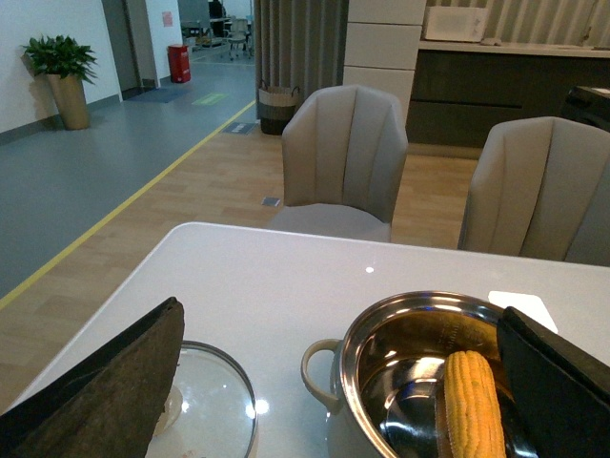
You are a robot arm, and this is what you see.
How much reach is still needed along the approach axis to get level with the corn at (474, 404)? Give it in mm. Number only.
145
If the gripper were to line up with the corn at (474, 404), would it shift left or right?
right
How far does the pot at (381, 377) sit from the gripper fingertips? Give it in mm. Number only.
362
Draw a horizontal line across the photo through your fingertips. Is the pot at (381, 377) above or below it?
below
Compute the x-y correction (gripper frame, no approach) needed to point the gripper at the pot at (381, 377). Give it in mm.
79 right / 283 down
